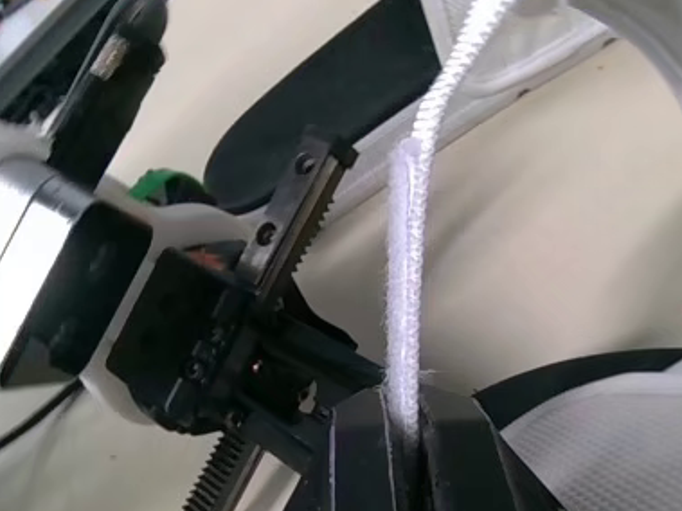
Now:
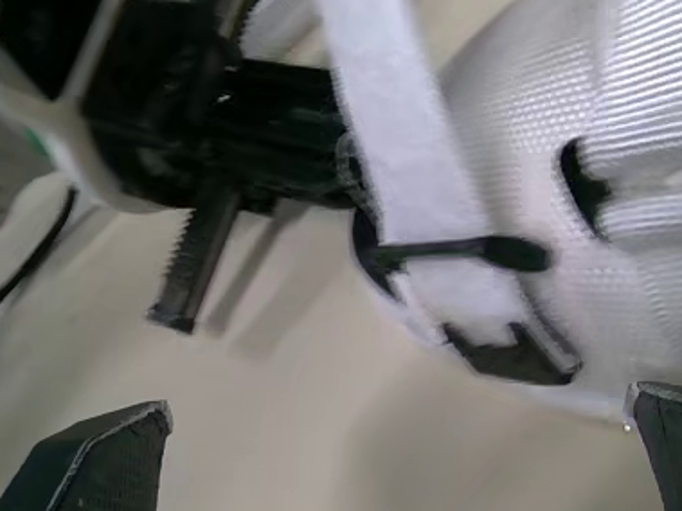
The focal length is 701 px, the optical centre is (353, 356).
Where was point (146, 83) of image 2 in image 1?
[178, 369]
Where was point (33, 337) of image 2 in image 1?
[74, 465]
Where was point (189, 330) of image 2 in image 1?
out of view
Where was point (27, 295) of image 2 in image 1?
[77, 411]
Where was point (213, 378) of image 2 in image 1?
out of view
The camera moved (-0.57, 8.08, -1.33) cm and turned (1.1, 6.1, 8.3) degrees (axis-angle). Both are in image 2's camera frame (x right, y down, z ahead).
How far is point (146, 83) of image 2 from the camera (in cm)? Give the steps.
Same point in image 1: (178, 369)
Lens distortion: small
Corrected for the turn = (178, 369) rotated by (-1.1, -6.1, -8.3) degrees = (101, 415)
Parallax in y = 415 - 83 = 332 px
Pixels from centre = 415 - 356 = 59 px
Depth = (focal length * move down - pixels from centre * move ahead) / parallax = (701 * 8.08 - 59 * (-1.33)) / 332 = (5664.08 - (-78.47)) / 332 = 5742.55 / 332 = 17.3 cm
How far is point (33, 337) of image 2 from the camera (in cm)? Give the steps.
Same point in image 1: (74, 465)
Lens distortion: small
Corrected for the turn = (74, 465) rotated by (-1.1, -6.1, -8.3) degrees = (3, 531)
Parallax in y = 531 - 337 = 194 px
Pixels from centre = 531 - 356 = 175 px
Depth = (focal length * move down - pixels from centre * move ahead) / parallax = (701 * 8.08 - 175 * (-1.33)) / 194 = (5664.08 - (-232.75)) / 194 = 5896.83 / 194 = 30.4 cm
